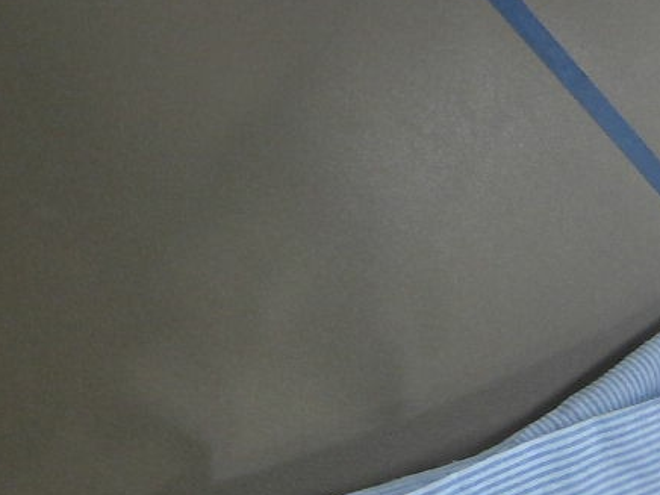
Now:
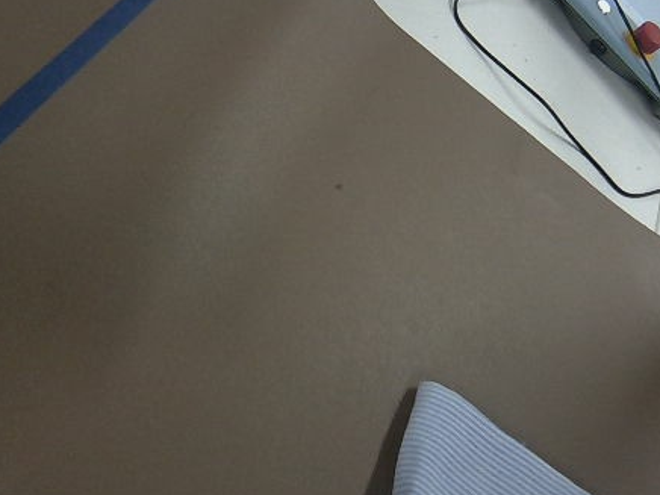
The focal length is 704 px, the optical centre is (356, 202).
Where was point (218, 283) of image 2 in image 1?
out of view
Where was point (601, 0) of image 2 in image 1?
out of view
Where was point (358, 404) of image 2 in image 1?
out of view
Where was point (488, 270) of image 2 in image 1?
out of view
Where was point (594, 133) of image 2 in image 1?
out of view
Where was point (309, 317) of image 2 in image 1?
out of view
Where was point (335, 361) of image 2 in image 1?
out of view
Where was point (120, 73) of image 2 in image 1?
out of view
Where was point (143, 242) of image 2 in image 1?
out of view
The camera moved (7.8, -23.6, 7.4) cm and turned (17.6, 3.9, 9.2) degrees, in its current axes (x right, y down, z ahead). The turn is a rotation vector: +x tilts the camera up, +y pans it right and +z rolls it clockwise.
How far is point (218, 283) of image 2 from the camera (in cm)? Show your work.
Same point in image 1: out of view, so can't triangulate
Estimated depth ~ 27.4 cm
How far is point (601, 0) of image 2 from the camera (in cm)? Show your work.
Same point in image 1: out of view, so can't triangulate
Estimated depth ~ 67.3 cm
